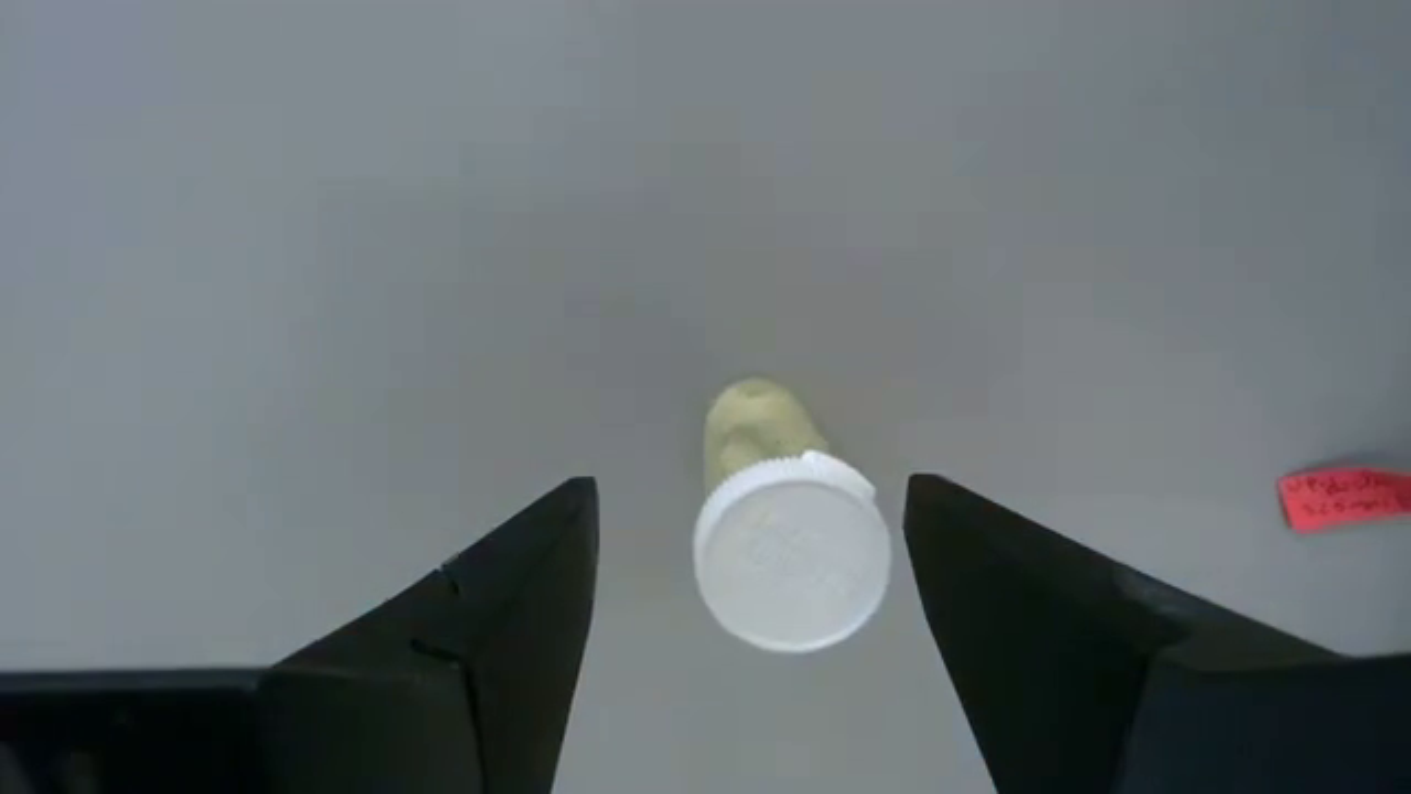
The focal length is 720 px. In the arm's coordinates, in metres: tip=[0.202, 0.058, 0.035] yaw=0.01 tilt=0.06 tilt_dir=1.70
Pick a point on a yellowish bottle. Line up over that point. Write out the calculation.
Yellowish bottle: at (777, 523)
Going straight down, the gripper lands at: (774, 520)
Error right in the picture ≈ -0.001 m
Error up in the picture ≈ 0.007 m
Picture right, in the arm's axes = (cos(yaw), sin(yaw)) = (cos(0.01), sin(0.01)) = (1.000, 0.010)
Picture up, in the arm's axes = (-sin(yaw), cos(yaw)) = (-0.010, 1.000)
Move = error right × picture right + error up × picture up = -0.001 × (1.000, 0.010) + 0.007 × (-0.010, 1.000) = (-0.001, 0.007) m
Goal = tip + move = (0.202, 0.058) + (-0.001, 0.007) = (0.201, 0.065) m
Distance to move = √((-0.001)² + 0.007²) = 0.007 m
Lined up before the move (within 0.02 m)? 0.007 < 0.02, so yes
